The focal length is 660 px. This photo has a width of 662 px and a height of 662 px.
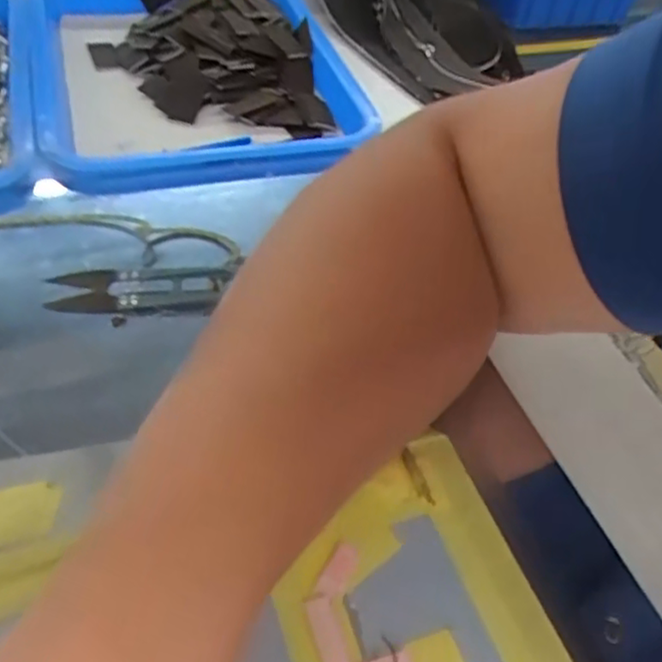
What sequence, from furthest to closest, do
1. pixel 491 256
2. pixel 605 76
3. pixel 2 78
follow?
1. pixel 2 78
2. pixel 491 256
3. pixel 605 76

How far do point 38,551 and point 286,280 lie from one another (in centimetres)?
13.6

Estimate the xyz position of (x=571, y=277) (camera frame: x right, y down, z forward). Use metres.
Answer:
(0.096, -0.021, 0.265)

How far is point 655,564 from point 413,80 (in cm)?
42.3

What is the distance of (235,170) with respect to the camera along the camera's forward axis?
423mm

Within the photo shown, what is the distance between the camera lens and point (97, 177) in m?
0.401

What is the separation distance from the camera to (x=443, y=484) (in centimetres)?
28.2

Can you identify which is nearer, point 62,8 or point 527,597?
point 527,597

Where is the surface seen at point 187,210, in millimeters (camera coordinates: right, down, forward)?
(-85, -71, 396)

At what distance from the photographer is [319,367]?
22.5cm

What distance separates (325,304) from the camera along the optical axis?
0.240 meters

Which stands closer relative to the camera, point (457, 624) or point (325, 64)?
point (457, 624)

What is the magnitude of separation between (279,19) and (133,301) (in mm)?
340

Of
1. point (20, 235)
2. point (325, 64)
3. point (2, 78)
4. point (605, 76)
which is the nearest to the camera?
point (605, 76)

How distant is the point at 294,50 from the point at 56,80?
0.592 feet

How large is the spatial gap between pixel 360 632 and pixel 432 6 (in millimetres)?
682

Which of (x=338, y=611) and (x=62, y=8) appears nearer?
(x=338, y=611)

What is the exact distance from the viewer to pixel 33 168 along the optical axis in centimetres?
39.5

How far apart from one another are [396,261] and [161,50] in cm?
35.2

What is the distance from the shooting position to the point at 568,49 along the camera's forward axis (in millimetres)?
2508

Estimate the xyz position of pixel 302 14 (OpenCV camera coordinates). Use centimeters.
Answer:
(-2.4, -26.6, 56.8)

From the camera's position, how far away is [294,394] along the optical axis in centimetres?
21.7

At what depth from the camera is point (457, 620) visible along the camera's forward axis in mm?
244
